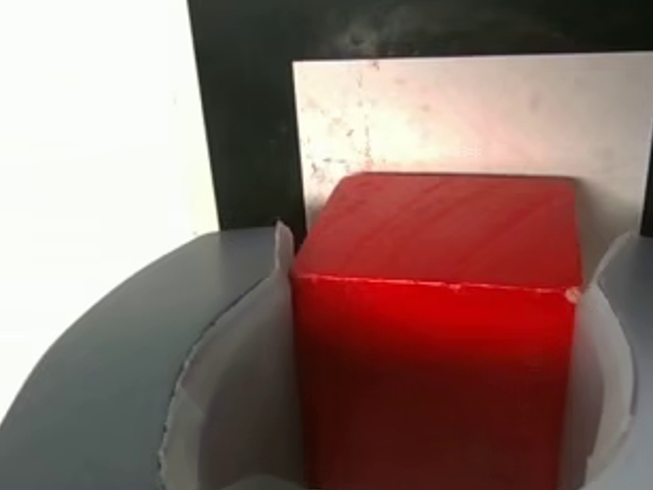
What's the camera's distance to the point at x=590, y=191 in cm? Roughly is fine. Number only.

15

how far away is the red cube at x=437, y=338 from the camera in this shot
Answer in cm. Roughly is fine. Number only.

11

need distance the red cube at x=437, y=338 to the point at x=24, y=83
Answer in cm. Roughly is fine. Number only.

10

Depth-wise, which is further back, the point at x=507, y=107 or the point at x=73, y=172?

point at x=73, y=172

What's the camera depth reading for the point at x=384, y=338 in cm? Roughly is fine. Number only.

12

